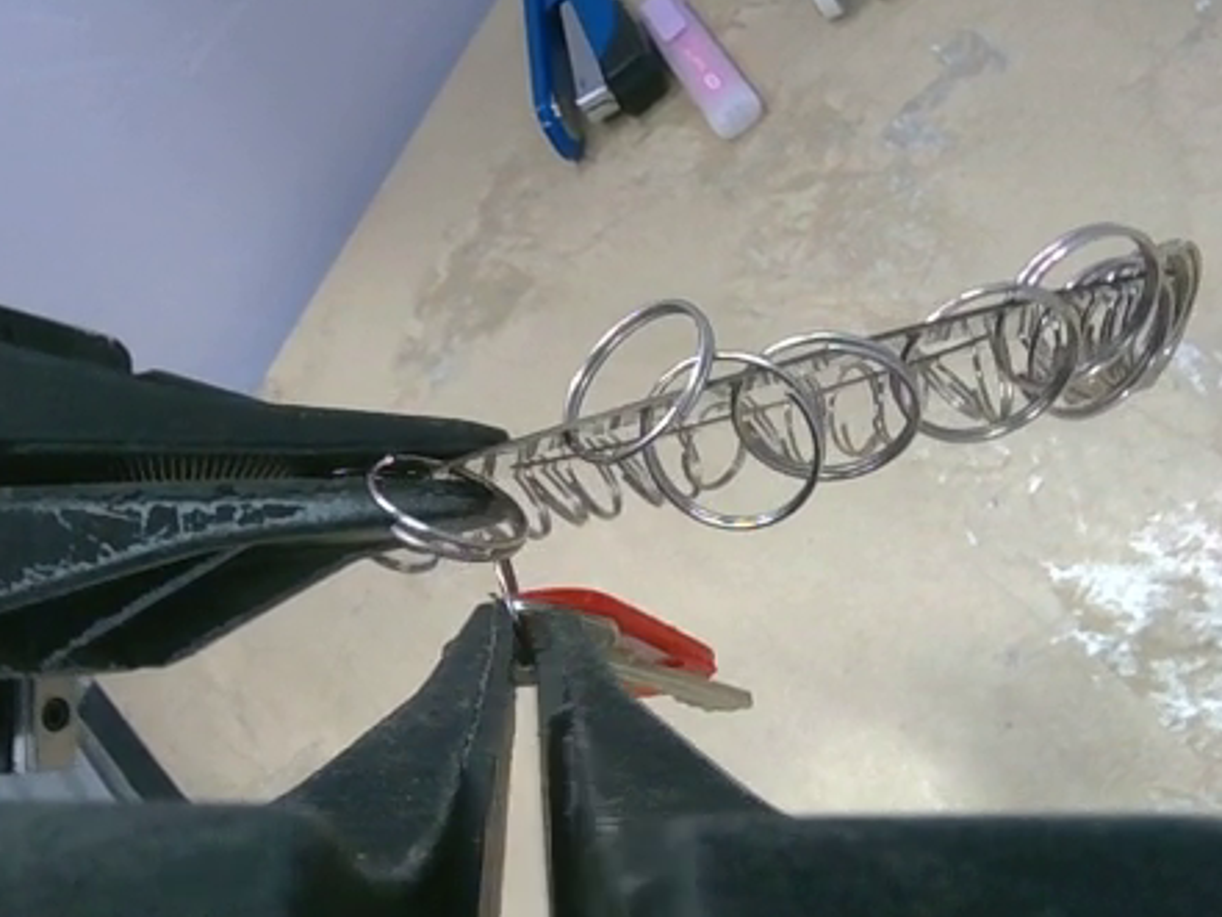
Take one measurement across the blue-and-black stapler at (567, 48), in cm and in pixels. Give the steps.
Actual span ≈ 6.0 cm
Edges: (529, 76), (625, 6)
Apparent span = √((625 − 529)² + (76 − 6)²) = 119 px
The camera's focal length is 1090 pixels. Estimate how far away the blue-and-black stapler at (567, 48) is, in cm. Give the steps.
Depth = focal length × actual span / apparent span = 1090 × 6.0 / 119 = 55.0 cm
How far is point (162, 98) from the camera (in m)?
0.612
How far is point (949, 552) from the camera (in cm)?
35.7
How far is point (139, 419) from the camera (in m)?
0.142
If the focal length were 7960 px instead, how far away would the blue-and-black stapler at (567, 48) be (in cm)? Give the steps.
Depth = focal length × actual span / apparent span = 7960 × 6.0 / 119 = 401.3 cm
